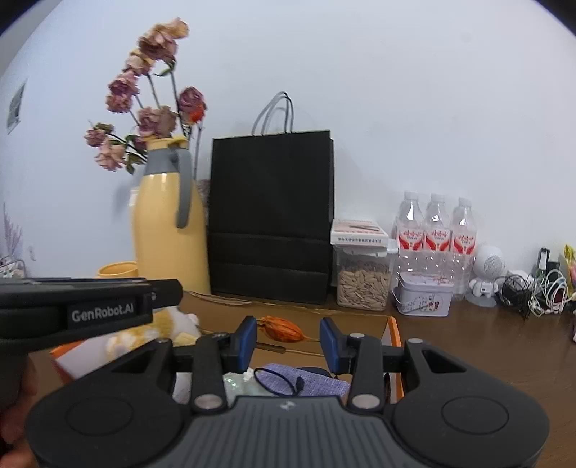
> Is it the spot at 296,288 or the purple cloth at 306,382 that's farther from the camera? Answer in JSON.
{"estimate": "spot at 296,288"}
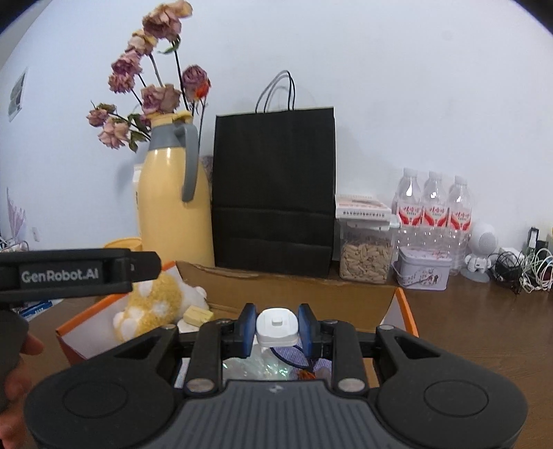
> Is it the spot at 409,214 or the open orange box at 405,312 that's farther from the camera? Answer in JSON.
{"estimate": "spot at 409,214"}
